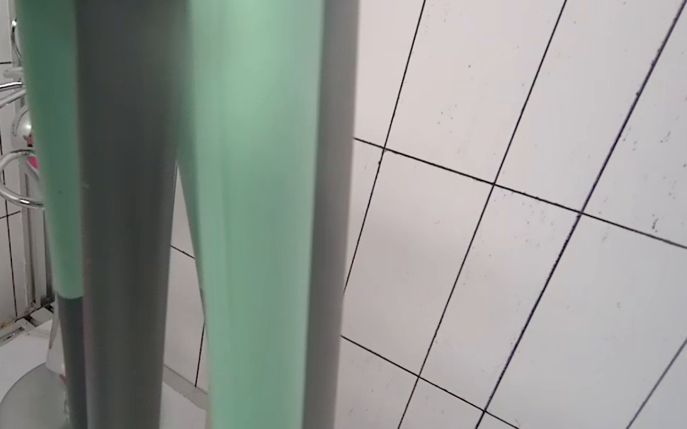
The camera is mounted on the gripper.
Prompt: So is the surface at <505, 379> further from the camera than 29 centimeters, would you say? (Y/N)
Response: Y

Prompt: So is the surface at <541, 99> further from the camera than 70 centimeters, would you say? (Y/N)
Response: N

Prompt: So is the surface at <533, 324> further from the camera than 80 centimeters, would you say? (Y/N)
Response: N

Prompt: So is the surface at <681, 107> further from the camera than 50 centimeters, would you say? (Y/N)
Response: N

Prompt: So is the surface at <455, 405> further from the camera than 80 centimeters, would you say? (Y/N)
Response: N

